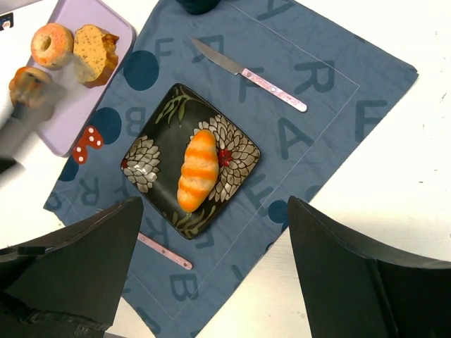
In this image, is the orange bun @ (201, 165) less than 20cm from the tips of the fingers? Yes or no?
no
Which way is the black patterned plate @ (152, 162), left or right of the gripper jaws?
left
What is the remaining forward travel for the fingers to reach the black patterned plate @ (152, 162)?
9in
